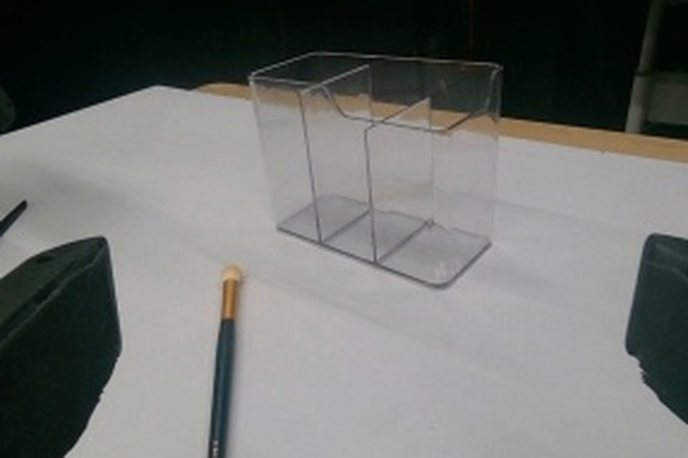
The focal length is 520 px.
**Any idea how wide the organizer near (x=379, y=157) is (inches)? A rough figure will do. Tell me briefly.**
The organizer near (x=379, y=157) measures 5 in across.

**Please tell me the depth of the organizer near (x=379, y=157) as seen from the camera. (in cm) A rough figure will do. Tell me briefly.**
Relative to the camera, the organizer near (x=379, y=157) sits at a depth of 25 cm.

